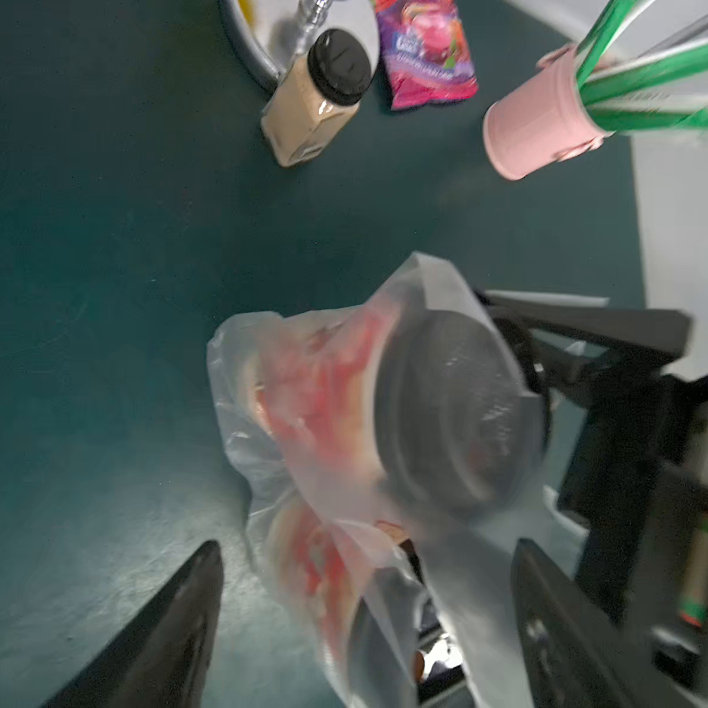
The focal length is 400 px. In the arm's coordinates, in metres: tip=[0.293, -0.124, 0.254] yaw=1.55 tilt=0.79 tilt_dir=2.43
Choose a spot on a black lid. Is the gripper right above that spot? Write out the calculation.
Black lid: at (338, 60)
Going straight down, the gripper lands at: (194, 449)
Gap right in the image ≈ 0.060 m
Gap up in the image ≈ 0.238 m
Image right, in the arm's axes = (cos(yaw), sin(yaw)) = (cos(1.55), sin(1.55)) = (0.021, 1.000)
Image up, in the arm's axes = (-sin(yaw), cos(yaw)) = (-1.000, 0.021)
Move = gap right × image right + gap up × image up = 0.060 × (0.021, 1.000) + 0.238 × (-1.000, 0.021) = (-0.237, 0.065) m
New position = tip + move = (0.293, -0.124) + (-0.237, 0.065) = (0.056, -0.059) m
Distance to move = √((-0.237)² + 0.065²) = 0.246 m
Lined up (within 0.02 m)? 0.246 ≥ 0.02, so no
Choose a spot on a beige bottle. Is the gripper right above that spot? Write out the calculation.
Beige bottle: at (315, 101)
Going straight down, the gripper lands at: (194, 449)
Gap right in the image ≈ 0.053 m
Gap up in the image ≈ 0.223 m
Image right, in the arm's axes = (cos(yaw), sin(yaw)) = (cos(1.55), sin(1.55)) = (0.021, 1.000)
Image up, in the arm's axes = (-sin(yaw), cos(yaw)) = (-1.000, 0.021)
Move = gap right × image right + gap up × image up = 0.053 × (0.021, 1.000) + 0.223 × (-1.000, 0.021) = (-0.222, 0.058) m
New position = tip + move = (0.293, -0.124) + (-0.222, 0.058) = (0.071, -0.066) m
Distance to move = √((-0.222)² + 0.058²) = 0.229 m
Lined up (within 0.02 m)? 0.229 ≥ 0.02, so no
